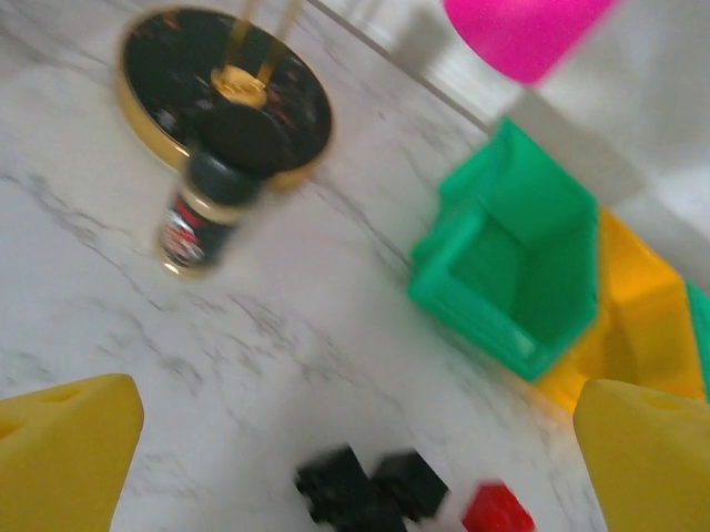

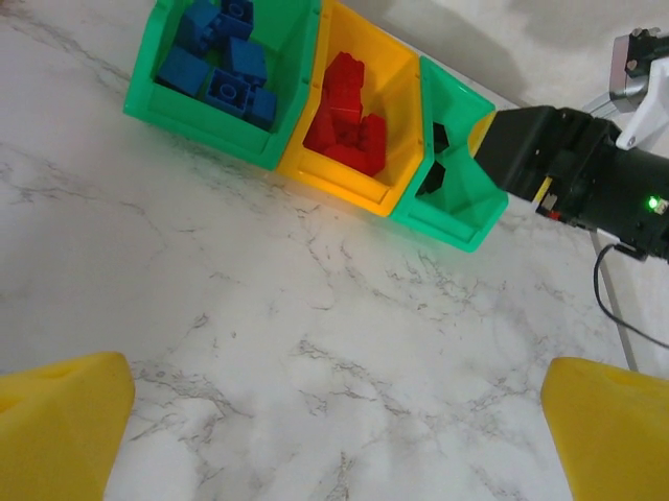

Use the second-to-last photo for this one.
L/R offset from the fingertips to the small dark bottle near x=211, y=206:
6.5 centimetres to the left.
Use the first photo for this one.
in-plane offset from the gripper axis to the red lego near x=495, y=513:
8.3 centimetres to the right, 18.5 centimetres down.
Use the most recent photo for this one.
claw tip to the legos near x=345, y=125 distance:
35.0 centimetres.
